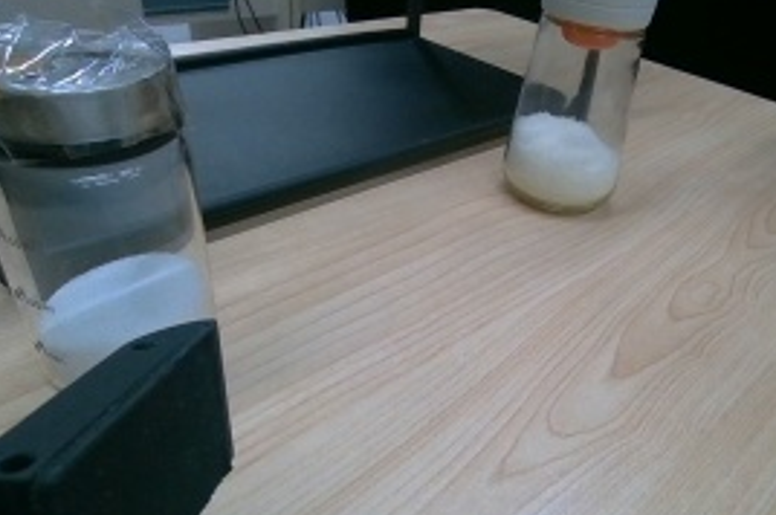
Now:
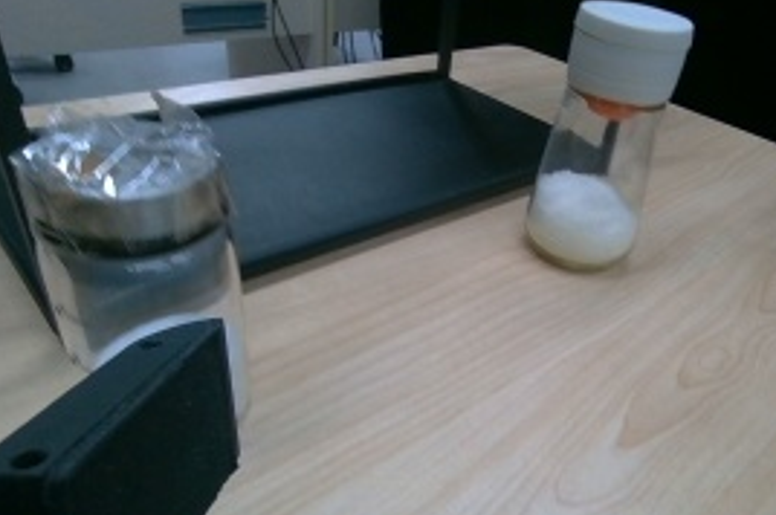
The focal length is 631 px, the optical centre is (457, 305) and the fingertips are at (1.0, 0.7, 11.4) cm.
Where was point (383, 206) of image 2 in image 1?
[355, 154]
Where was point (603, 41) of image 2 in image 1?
out of view
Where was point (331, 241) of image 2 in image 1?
[302, 187]
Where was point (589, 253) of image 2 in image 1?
[571, 193]
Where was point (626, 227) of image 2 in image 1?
[608, 165]
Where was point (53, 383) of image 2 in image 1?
[2, 332]
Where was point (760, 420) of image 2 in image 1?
[754, 349]
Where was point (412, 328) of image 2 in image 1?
[389, 271]
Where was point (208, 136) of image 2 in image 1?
[158, 40]
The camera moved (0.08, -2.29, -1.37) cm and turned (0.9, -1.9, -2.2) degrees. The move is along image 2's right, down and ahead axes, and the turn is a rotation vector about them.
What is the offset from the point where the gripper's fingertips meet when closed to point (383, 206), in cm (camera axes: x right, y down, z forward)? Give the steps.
Match in image 1: (355, 154)
Lens distortion: small
Without the rotation = (355, 154) rotated by (-0.9, 1.9, 2.2) degrees = (382, 162)
Disparity in y = 162 − 206 = -44 px
Pixels from centre = 162 − 305 = -143 px
Depth = (focal length × move down − pixels from centre × move ahead) ÷ disparity = (631 × (-2.29) − (-143) × (-1.37)) ÷ (-44) = (-1444.99 − 195.91) ÷ (-44) = -1640.9 ÷ (-44) = 37.3 cm
Right of the camera = (x − centre x) × depth ÷ focal length = (383 − 457) × 37.3 ÷ 631 = -4.4 cm
Down from the camera = (y − centre y) × depth ÷ focal length = (206 − 305) × 37.3 ÷ 631 = -5.9 cm
Offset = (right, down, depth) − fingertips = (-4.4, -5.9, 37.3) − (1.0, 0.7, 11.4) = (-5.4, -6.6, 25.9) cm
Between the fingers? no
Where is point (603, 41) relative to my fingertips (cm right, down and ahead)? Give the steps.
Match in image 1: out of view, so can't triangulate
Depth by eye ≈ 28.4 cm
Right of the camera = (x − centre x) × depth ÷ focal length = (603 − 457) × 28.4 ÷ 631 = 6.6 cm
Down from the camera = (y − centre y) × depth ÷ focal length = (41 − 305) × 28.4 ÷ 631 = -11.9 cm
Offset = (right, down, depth) − fingertips = (6.6, -11.9, 28.4) − (1.0, 0.7, 11.4) = (5.6, -12.6, 17.0) cm
Between the fingers? no
